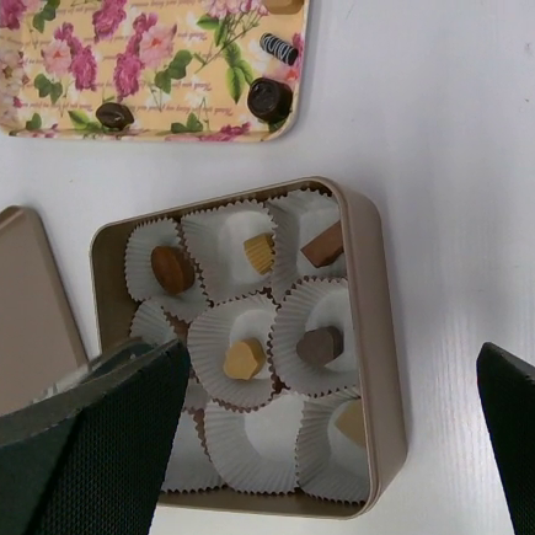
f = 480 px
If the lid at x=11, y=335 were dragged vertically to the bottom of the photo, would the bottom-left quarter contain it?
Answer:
yes
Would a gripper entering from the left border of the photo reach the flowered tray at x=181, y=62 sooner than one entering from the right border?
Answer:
yes
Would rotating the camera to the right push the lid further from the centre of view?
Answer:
yes
